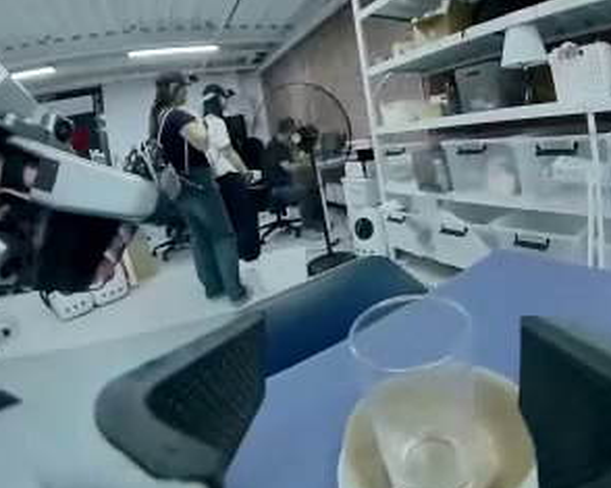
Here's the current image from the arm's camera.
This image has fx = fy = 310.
What distance separates the surface at x=530, y=204 from the camera? Tell me briefly. Answer: Its depth is about 1.1 meters.
How much distance separates the camera from the surface at x=138, y=302? Tell me briefly. Answer: 2.4 meters.
farther from camera: the surface at x=298, y=420 or the surface at x=402, y=241? Tell me briefly. Answer: The surface at x=402, y=241 is further.
So which is further, the surface at x=202, y=308 or the surface at x=566, y=154? Tell me briefly. Answer: The surface at x=202, y=308 is the more distant one.
Let me know the depth of the surface at x=321, y=264. Tell me briefly. Answer: Depth: 2.4 meters.
